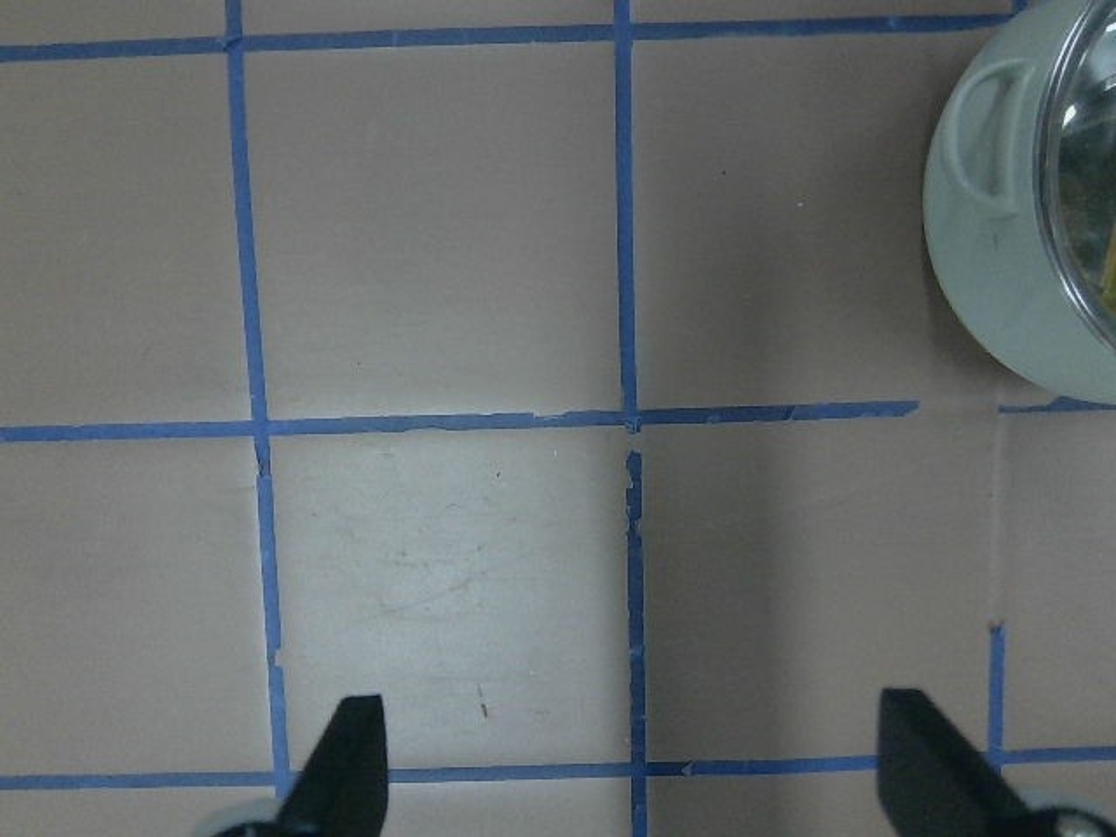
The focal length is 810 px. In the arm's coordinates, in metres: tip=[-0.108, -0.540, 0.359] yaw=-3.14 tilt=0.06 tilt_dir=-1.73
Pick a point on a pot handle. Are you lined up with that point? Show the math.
Pot handle: pixel (994, 190)
Going straight down, the gripper lands at: (581, 479)
Gap right in the image ≈ 0.203 m
Gap up in the image ≈ 0.154 m
Image right, in the arm's axes = (cos(yaw), sin(yaw)) = (cos(-3.14), sin(-3.14)) = (-1.000, -0.002)
Image up, in the arm's axes = (-sin(yaw), cos(yaw)) = (0.002, -1.000)
Move = gap right * image right + gap up * image up = 0.203 * (-1.000, -0.002) + 0.154 * (0.002, -1.000) = (-0.203, -0.154) m
Goal = tip + move = (-0.108, -0.540) + (-0.203, -0.154) = (-0.311, -0.694) m
Distance to move = sqrt((-0.203)^2 + (-0.154)^2) = 0.255 m
Lined up (within 0.02 m)? 0.255 >= 0.02, so no
